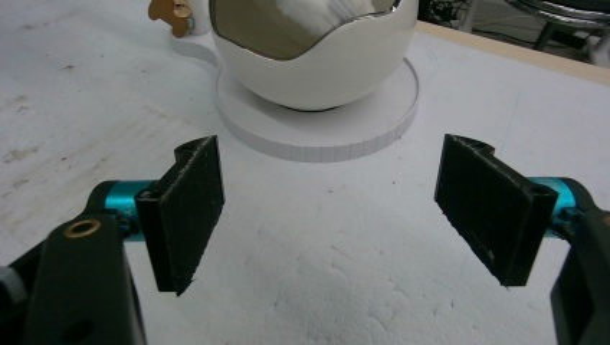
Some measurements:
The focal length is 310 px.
point [451, 258] distance to camera	16.9 centimeters
depth of point [46, 62]	30.0 centimeters
depth reading for point [169, 308]	15.3 centimeters
distance between point [476, 108] and point [169, 308]	25.7 centimeters
depth to point [230, 36]	18.5 centimeters
depth of point [476, 108]	25.1 centimeters
